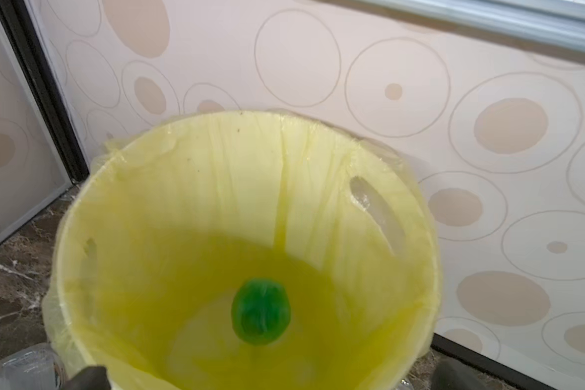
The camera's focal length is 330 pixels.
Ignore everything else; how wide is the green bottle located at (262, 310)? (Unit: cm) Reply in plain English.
The real-world width of the green bottle located at (262, 310) is close to 8 cm.
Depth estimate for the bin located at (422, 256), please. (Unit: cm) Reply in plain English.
The scene depth at the bin located at (422, 256) is 24 cm.
